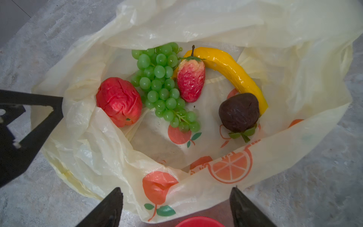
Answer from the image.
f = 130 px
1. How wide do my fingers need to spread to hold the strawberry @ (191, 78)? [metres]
0.047 metres
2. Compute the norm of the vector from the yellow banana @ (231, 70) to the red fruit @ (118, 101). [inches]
7.8 inches
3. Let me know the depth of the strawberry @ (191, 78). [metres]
0.211 metres
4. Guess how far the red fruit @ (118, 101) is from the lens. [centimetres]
18.4 centimetres
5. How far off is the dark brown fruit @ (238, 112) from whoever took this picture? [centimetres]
19.0 centimetres
